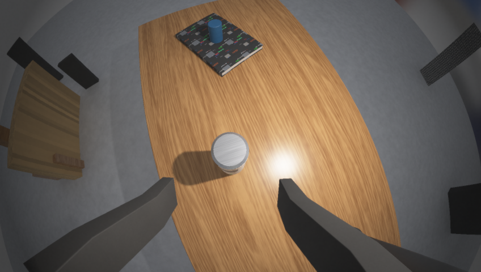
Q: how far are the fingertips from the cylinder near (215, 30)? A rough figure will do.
The cylinder near (215, 30) is 417 millimetres away.
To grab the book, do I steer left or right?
My answer: left.
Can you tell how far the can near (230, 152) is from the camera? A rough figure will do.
Approximately 240 millimetres.
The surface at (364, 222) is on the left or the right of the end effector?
That's right.
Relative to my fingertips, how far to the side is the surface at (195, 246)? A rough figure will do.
84 millimetres left, approximately.
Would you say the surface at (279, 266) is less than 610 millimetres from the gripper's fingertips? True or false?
true
